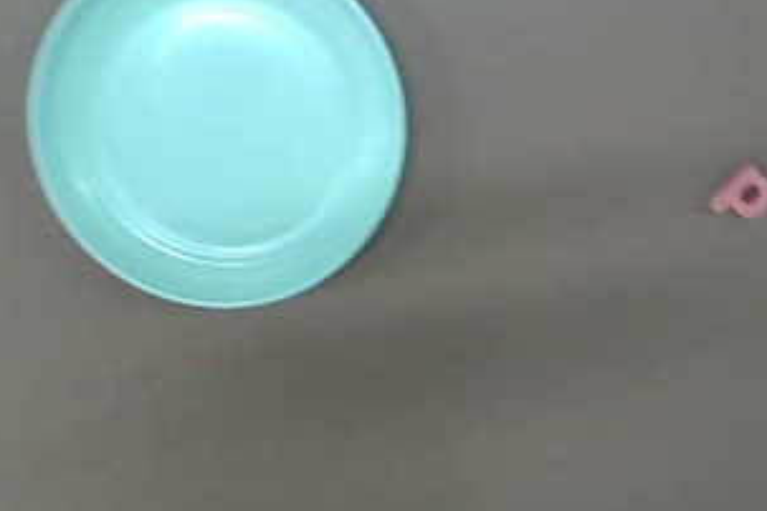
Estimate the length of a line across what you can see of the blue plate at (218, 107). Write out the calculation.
True size ≈ 19.9 cm
Edge pixels: (29, 122), (406, 122)
Apparent size = 406 - 29 = 377 px
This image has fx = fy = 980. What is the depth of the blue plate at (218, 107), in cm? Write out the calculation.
Distance = focal length × true size / apparent size = 980 × 19.9 / 377 = 51.7 cm
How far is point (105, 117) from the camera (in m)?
0.54
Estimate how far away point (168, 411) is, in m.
0.57
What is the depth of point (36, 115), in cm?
51.5
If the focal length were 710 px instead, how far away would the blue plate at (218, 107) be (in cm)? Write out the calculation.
Distance = focal length × true size / apparent size = 710 × 19.9 / 377 = 37.5 cm
